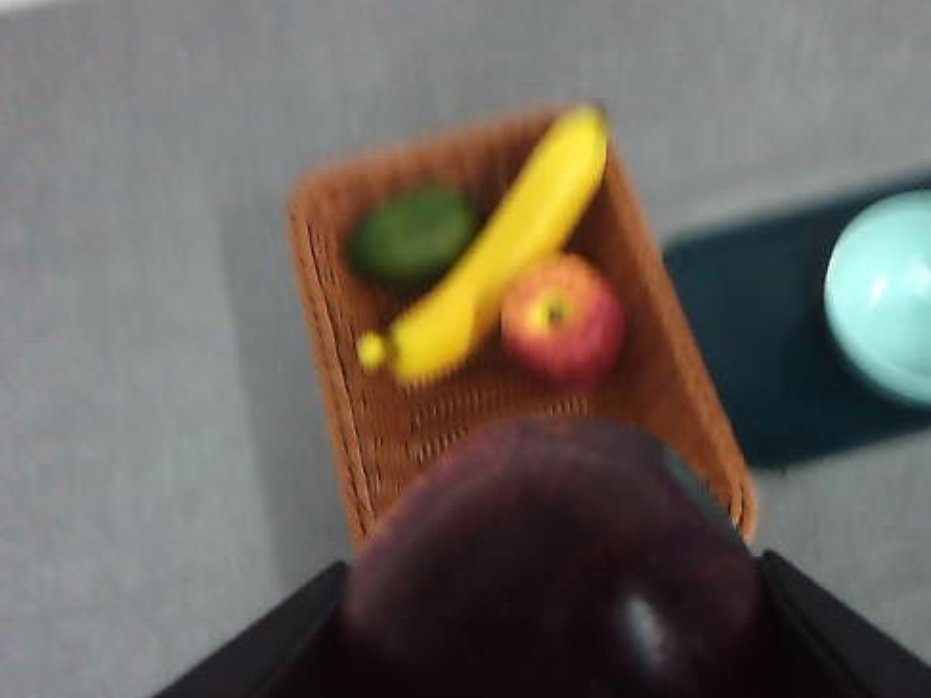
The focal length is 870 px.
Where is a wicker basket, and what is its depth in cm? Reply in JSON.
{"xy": [389, 429], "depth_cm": 48.6}
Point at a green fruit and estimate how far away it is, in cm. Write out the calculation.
Location: (423, 228)
Edges: (372, 278), (456, 194)
Size in pixels = sqrt((456 - 372)^2 + (278 - 194)^2) = 119 px
True size ≈ 6.9 cm
Depth = focal length * true size / size in pixels = 870 * 6.9 / 119 = 50.4 cm
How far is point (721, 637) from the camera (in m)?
0.09
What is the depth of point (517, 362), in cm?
46.4
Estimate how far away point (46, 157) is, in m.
0.60
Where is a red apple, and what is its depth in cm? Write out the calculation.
Location: (564, 316)
Edges: (519, 279), (609, 368)
Size in pixels = sqrt((609 - 519)^2 + (368 - 279)^2) = 127 px
True size ≈ 6.7 cm
Depth = focal length * true size / size in pixels = 870 * 6.7 / 127 = 45.9 cm
